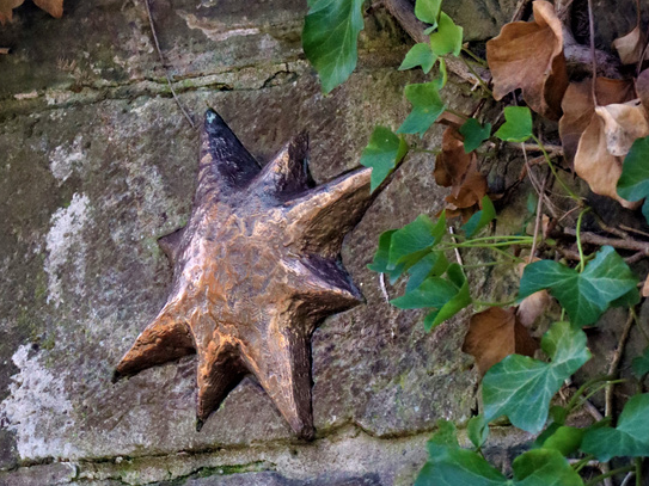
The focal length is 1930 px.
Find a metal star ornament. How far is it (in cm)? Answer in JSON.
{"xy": [253, 272], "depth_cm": 86.1}
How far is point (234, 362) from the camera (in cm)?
87.5
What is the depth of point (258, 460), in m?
0.938
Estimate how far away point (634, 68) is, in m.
0.855
